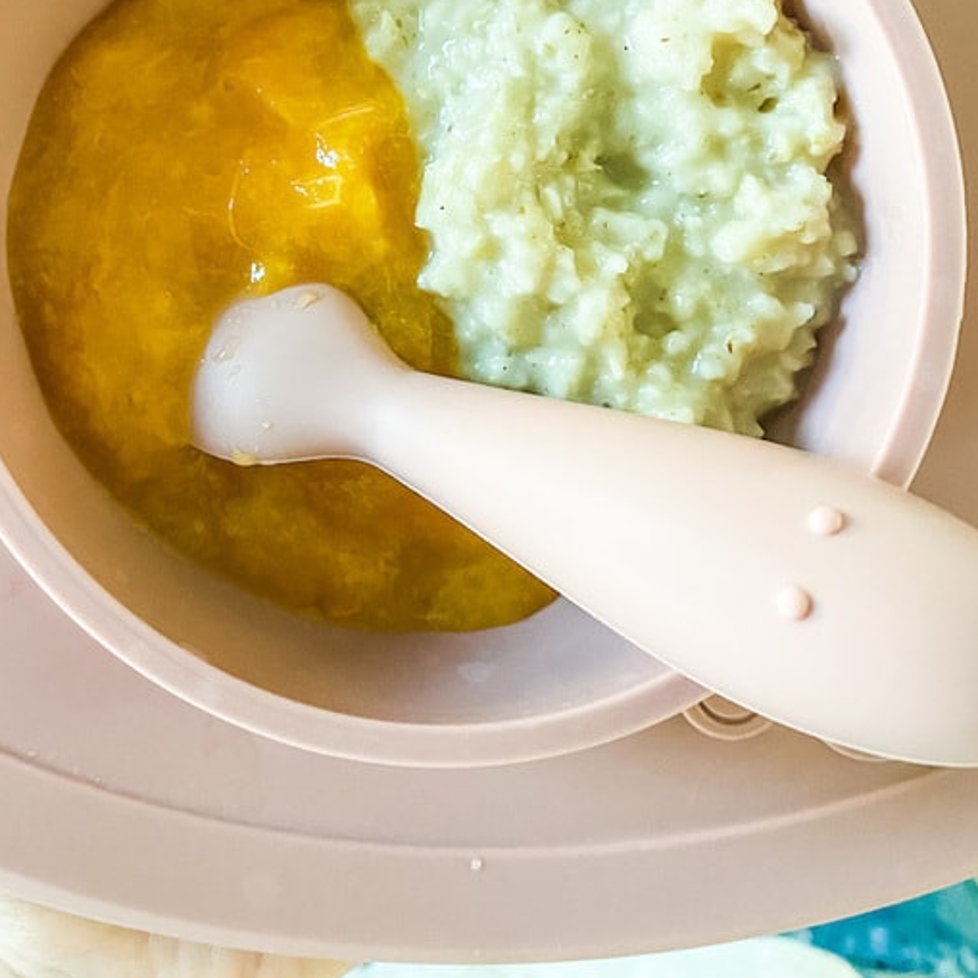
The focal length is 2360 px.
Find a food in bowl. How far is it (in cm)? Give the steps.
Location: (437, 196)
Opposite edges: (33, 352), (823, 52)
Size in the image = √((823 - 33)² + (352 - 52)²) = 845 px
Real size ≈ 9.6 cm
Depth = focal length × real size / size in the image = 2360 × 9.6 / 845 = 26.8 cm
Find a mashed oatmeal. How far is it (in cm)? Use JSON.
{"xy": [604, 133], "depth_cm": 26.2}
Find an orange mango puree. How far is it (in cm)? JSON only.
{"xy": [212, 221], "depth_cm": 26.9}
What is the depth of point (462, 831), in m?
0.277
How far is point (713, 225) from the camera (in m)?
0.259
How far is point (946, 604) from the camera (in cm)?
22.2
